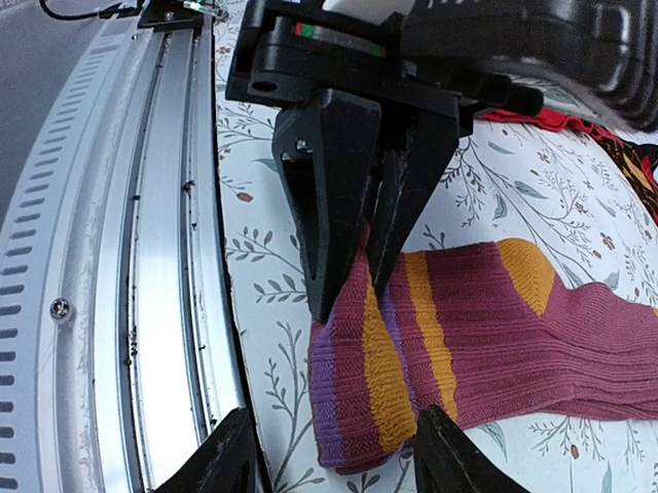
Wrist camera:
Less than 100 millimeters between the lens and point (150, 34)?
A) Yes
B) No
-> B)
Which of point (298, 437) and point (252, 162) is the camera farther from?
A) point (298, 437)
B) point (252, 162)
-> B)
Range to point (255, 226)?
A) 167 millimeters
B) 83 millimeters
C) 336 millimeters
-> A)
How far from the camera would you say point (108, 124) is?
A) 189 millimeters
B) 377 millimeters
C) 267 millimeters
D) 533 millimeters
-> A)
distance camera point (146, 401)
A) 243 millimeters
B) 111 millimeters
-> B)
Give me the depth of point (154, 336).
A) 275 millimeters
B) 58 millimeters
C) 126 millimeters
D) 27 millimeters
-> C)
